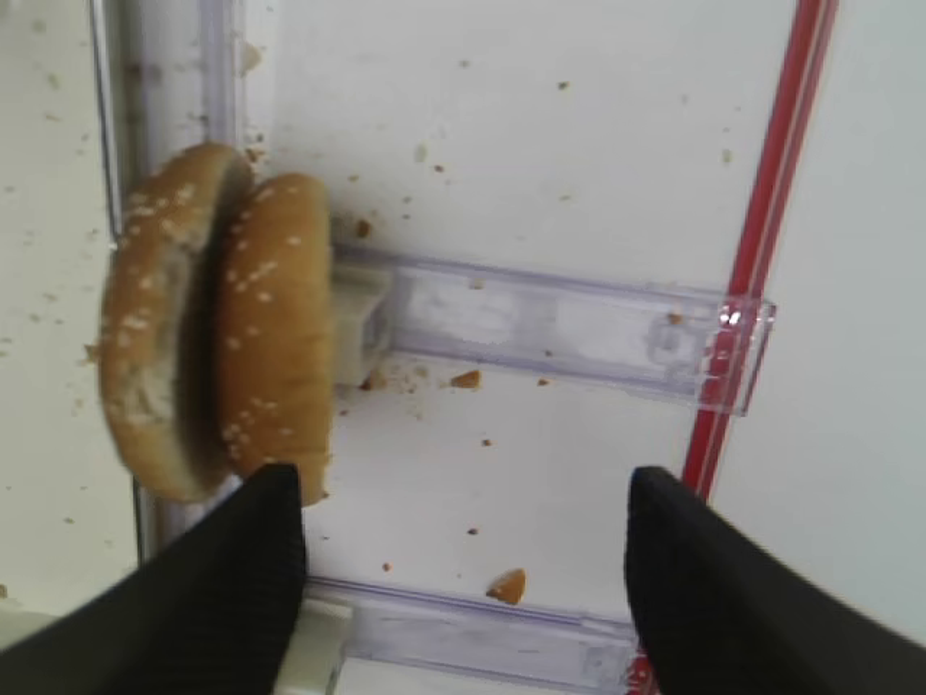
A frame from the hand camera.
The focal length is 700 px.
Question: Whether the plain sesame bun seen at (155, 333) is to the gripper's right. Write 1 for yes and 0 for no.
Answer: 0

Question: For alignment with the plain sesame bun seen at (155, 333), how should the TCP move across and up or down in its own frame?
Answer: left by 61 mm / up by 21 mm

